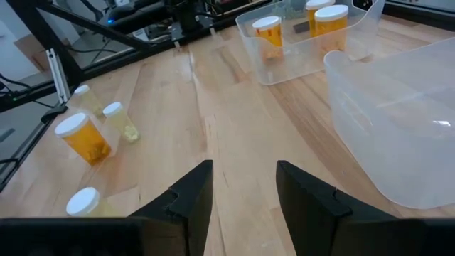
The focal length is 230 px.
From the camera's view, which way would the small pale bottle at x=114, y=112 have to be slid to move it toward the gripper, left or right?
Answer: Right.
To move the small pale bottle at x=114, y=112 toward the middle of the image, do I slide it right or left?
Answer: Right.
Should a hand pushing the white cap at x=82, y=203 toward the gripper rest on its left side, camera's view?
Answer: Yes.
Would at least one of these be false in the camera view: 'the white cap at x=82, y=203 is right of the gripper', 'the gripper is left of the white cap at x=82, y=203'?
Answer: Yes.
